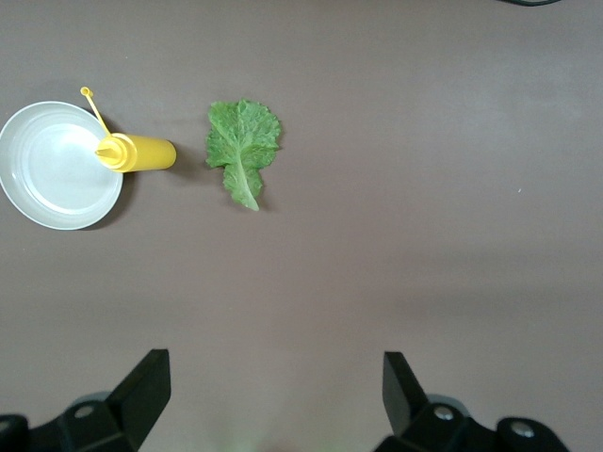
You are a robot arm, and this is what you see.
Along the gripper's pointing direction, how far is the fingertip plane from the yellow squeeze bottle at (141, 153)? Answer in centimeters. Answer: ~31.9 centimeters.
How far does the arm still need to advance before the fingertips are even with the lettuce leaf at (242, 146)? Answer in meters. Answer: ~0.411 meters.
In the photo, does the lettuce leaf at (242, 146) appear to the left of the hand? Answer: Yes.
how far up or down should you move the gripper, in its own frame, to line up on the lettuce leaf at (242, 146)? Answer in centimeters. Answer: Up: 13.7 centimeters.
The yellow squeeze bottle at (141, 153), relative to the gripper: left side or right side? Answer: Left.
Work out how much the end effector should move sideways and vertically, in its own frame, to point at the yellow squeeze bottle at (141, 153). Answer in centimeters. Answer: Left: 19.4 centimeters / up: 11.9 centimeters.
